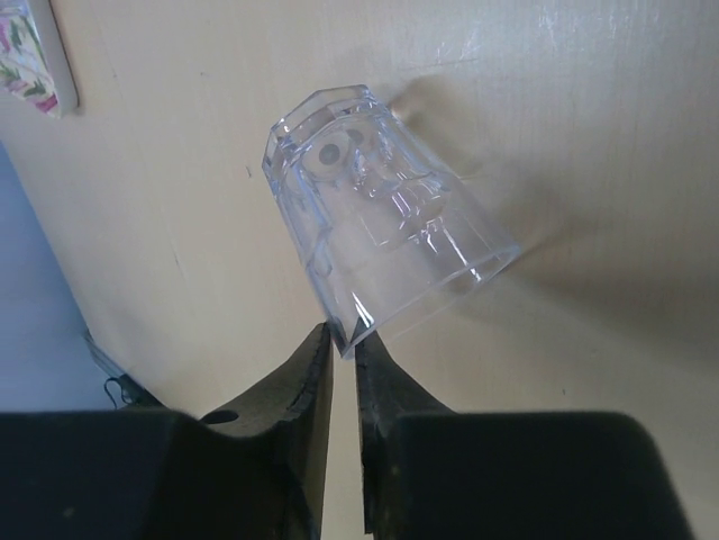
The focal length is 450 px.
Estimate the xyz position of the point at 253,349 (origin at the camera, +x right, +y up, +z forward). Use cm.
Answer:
(-8.2, -5.7, 33.5)

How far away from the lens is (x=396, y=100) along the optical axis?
0.515ft

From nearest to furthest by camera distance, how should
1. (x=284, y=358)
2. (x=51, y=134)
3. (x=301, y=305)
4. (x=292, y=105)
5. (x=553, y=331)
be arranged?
(x=553, y=331) < (x=292, y=105) < (x=301, y=305) < (x=284, y=358) < (x=51, y=134)

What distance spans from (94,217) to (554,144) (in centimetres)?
50.2

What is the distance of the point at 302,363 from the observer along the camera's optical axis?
0.102 m

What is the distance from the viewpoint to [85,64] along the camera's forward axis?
0.330m

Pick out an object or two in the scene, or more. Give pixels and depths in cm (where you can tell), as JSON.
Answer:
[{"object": "smooth tan table", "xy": [169, 169], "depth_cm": 30.6}, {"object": "faceted clear glass", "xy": [382, 226]}]

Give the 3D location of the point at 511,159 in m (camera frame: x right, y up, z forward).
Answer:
(0.046, 0.035, 0.137)

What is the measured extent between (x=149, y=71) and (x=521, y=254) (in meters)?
0.247

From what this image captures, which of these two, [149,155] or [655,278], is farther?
[149,155]

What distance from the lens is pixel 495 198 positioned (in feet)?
0.480

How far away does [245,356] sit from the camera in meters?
0.351

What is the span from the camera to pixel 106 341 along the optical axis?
2.451 ft

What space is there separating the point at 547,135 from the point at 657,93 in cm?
2.8

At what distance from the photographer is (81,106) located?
0.373 metres

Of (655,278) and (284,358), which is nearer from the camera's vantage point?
(655,278)

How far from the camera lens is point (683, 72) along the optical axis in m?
0.101

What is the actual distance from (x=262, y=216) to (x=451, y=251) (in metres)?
0.157
